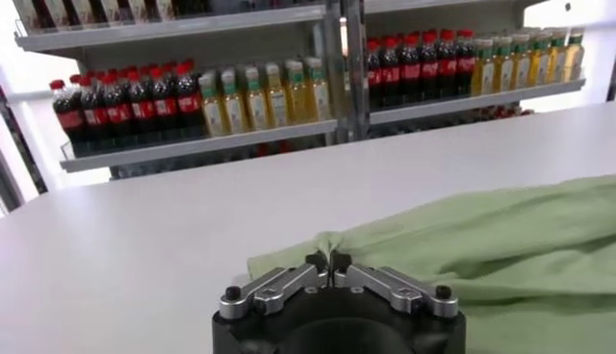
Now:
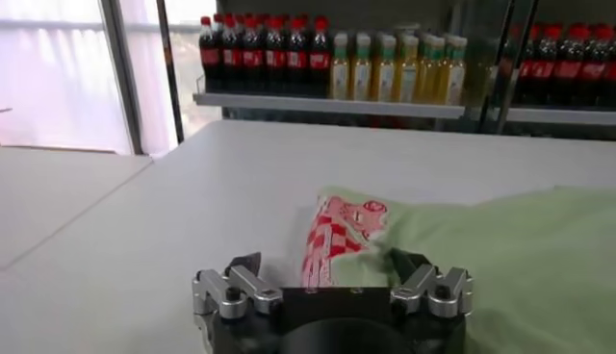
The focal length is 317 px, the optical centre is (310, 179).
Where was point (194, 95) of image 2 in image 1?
[62, 163]
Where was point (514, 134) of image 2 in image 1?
[391, 133]
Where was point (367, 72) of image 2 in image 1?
[238, 106]
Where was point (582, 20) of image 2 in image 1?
[419, 29]
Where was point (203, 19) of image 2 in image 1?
[54, 84]
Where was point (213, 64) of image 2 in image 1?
[76, 128]
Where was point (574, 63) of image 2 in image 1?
[414, 65]
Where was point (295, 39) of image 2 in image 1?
[158, 88]
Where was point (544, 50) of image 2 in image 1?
[387, 59]
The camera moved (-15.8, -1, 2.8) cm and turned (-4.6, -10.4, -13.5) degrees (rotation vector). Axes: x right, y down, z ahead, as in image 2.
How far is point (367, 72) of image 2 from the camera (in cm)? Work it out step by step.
Match in image 1: (238, 106)
Lens distortion: small
With the camera's turn undone = (238, 106) rotated by (4.6, 10.4, 13.5) degrees = (317, 72)
Disparity in x = 317 - 367 = -50 px
Pixels from centre = 317 - 310 = 7 px
Depth = (focal length * move right - pixels from centre * move ahead) / disparity = (317 * (-15.8) - 7 * 2.8) / (-50) = (-5008.6 - 19.6) / (-50) = -5028.2 / (-50) = 100.6 cm
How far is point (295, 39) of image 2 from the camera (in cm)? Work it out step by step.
Match in image 1: (158, 88)
Lens distortion: small
With the camera's turn undone = (158, 88) rotated by (4.6, 10.4, 13.5) degrees = (247, 41)
Disparity in x = 247 - 295 = -48 px
Pixels from centre = 247 - 310 = -63 px
Depth = (focal length * move right - pixels from centre * move ahead) / disparity = (317 * (-15.8) - (-63) * 2.8) / (-48) = (-5008.6 - (-176.4)) / (-48) = -4832.2 / (-48) = 100.7 cm
